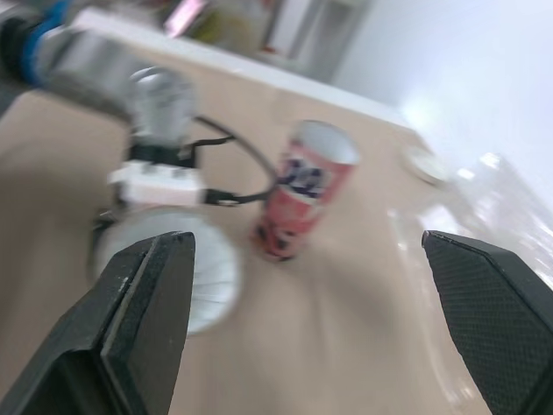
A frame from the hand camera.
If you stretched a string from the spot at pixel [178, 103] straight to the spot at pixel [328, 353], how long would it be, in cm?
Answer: Around 27.0 cm
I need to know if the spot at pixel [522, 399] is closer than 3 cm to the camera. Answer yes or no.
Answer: No
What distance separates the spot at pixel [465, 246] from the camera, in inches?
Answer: Around 3.3 in
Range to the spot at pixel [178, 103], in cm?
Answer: Around 28.4 cm
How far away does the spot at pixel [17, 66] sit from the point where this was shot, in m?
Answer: Around 0.277 m
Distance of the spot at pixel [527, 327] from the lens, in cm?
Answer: Around 6.2 cm
